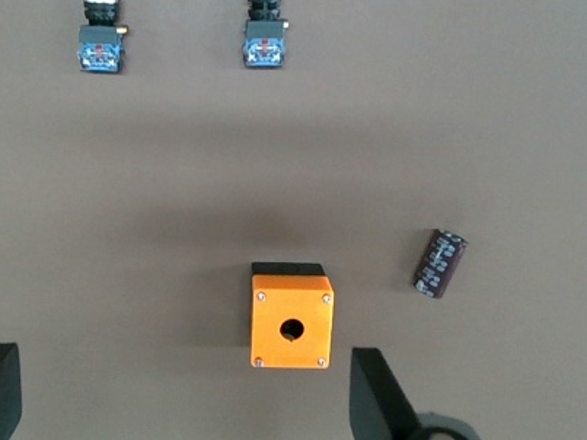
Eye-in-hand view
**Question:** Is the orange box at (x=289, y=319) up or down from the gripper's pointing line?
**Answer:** Down.

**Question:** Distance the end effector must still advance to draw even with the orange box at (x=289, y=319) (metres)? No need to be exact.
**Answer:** 0.34 metres.

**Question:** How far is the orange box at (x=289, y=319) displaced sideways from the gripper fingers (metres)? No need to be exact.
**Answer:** 0.07 metres to the right.

